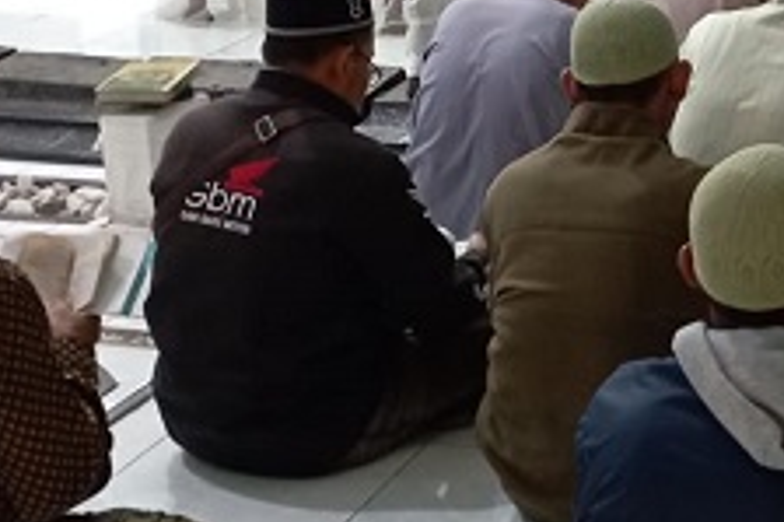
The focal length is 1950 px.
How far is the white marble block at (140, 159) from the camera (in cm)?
462.5
